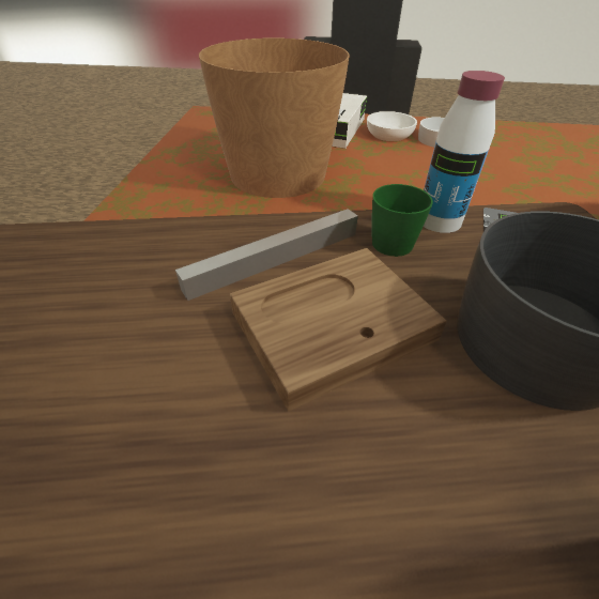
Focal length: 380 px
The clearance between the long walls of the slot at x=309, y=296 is 3.0 cm.
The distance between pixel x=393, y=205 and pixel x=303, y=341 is 17.1 cm.
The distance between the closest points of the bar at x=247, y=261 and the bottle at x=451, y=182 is 6.7 cm.
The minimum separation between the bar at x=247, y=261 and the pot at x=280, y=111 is 7.1 cm.
